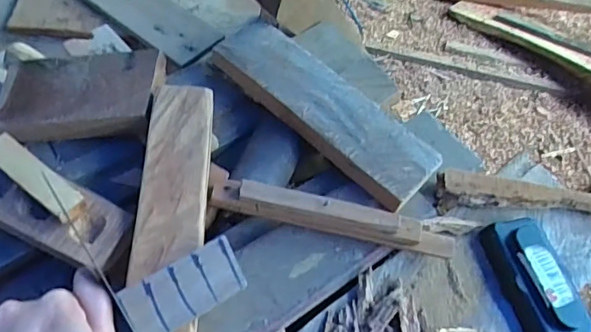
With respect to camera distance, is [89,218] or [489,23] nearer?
[89,218]

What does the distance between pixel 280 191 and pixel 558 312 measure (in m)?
0.23

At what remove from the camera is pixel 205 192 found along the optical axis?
1.318 ft

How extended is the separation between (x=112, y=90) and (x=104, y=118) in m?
0.03

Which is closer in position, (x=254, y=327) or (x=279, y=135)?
(x=254, y=327)

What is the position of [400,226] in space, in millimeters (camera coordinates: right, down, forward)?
(81, 47, 399)

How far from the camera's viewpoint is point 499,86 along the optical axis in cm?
142.4

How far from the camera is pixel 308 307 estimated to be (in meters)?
0.39

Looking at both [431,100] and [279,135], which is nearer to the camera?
[279,135]

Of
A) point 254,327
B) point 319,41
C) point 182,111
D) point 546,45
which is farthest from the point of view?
point 546,45

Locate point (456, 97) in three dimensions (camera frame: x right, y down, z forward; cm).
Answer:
(43.7, -18.8, 140.9)

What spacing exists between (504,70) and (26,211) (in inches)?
52.49

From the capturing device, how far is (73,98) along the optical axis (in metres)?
0.45

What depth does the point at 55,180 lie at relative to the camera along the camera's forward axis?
1.300ft

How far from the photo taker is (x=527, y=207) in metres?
0.45

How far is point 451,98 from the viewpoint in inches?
55.21

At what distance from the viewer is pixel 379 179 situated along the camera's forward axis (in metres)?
0.42

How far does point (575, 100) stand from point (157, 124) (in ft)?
4.31

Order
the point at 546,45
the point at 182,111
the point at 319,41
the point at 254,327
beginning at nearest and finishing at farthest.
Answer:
the point at 254,327
the point at 182,111
the point at 319,41
the point at 546,45

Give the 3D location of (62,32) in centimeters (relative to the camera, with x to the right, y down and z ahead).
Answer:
(-26.4, -15.2, 58.5)

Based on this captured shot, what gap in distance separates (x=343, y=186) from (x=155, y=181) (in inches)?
6.17

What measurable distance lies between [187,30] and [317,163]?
0.22 meters

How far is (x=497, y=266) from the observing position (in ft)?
1.38
